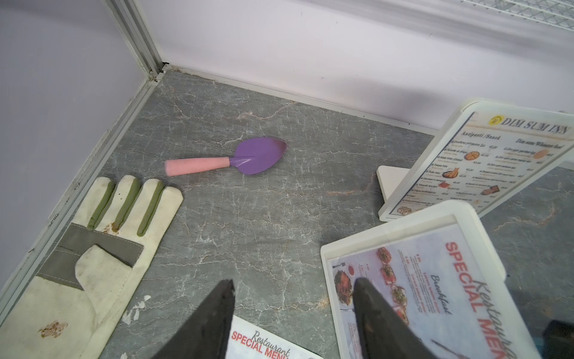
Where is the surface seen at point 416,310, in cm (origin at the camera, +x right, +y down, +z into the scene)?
(11.7, 11.5, 18.5)

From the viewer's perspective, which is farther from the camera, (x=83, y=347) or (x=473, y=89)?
(x=473, y=89)

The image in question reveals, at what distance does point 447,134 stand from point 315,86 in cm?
31.1

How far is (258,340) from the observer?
0.28m

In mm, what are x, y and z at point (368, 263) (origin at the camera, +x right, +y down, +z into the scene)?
(92, 94, 236)

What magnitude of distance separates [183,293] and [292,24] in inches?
18.30

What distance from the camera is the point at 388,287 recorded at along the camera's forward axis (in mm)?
207

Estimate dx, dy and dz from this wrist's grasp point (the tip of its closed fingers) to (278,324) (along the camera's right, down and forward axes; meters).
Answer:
(-0.016, 0.148, 0.196)

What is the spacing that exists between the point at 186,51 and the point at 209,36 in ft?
0.26

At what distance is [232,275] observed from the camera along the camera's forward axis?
309 mm

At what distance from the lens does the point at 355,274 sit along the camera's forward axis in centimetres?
25.5

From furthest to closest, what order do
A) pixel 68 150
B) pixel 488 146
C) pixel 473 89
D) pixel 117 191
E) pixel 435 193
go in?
pixel 473 89 → pixel 68 150 → pixel 117 191 → pixel 435 193 → pixel 488 146

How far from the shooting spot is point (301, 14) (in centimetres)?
36.4

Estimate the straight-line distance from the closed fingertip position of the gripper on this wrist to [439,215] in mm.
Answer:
142

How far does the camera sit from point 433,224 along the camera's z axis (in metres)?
0.17

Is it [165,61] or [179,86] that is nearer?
[179,86]

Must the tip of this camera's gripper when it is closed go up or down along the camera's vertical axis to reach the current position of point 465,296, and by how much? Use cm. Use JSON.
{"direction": "down", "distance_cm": 3.4}

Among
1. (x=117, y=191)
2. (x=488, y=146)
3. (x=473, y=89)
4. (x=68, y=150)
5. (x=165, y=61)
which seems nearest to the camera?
(x=488, y=146)

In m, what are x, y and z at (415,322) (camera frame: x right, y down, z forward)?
(0.116, 0.126, 0.186)

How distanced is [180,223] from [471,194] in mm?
466

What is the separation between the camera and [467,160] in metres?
0.26

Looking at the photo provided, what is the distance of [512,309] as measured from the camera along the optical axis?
0.424 feet

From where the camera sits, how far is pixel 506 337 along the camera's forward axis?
13.1 centimetres

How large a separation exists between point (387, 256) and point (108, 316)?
0.36 metres

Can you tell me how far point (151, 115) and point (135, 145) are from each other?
7.1 centimetres

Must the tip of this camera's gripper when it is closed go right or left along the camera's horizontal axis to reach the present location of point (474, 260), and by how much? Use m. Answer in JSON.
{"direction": "right", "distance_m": 0.132}

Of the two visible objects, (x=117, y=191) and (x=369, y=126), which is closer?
(x=117, y=191)
